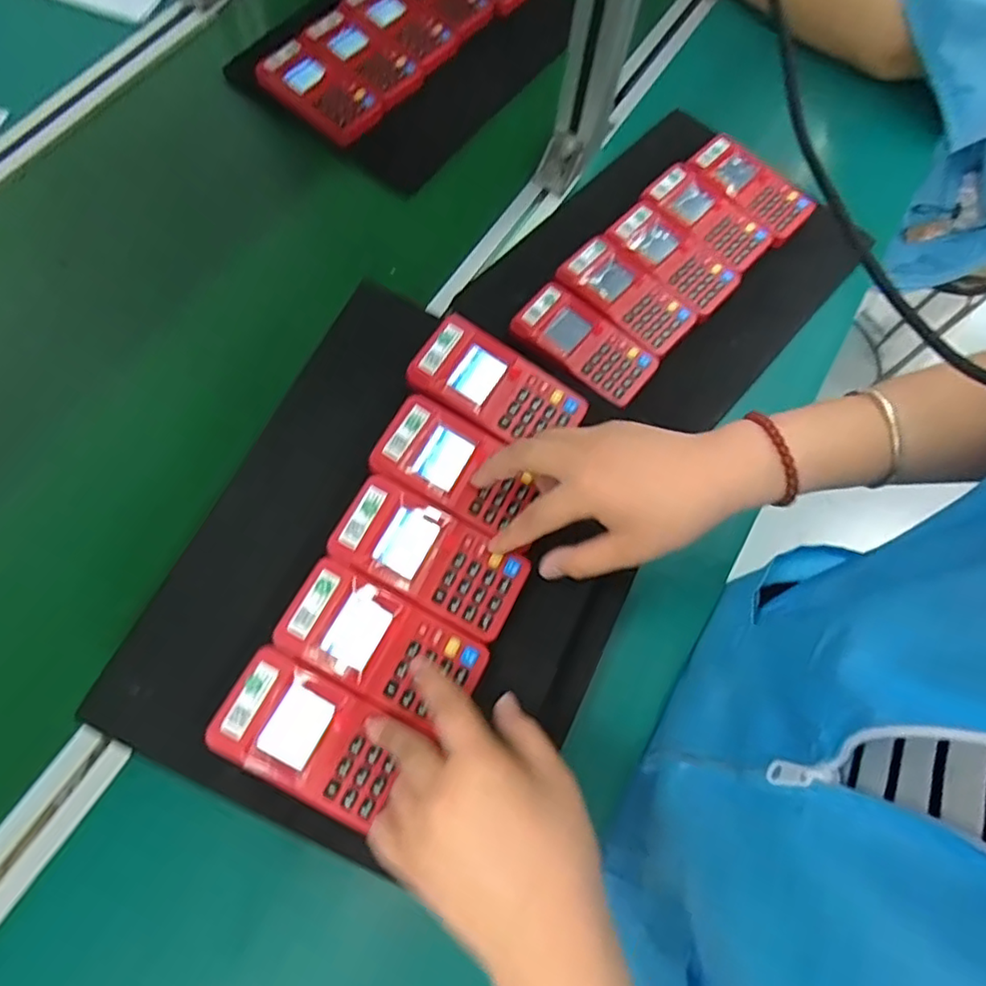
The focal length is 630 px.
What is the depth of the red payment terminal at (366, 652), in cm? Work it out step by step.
Endpoints: (298, 592), (471, 693)
Physical size ≈ 12.1 cm
Size in the image = sqrt((471 - 298)^2 + (693 - 592)^2) = 200 px
Distance = focal length * physical size / size in the image = 630 * 12.1 / 200 = 38.1 cm
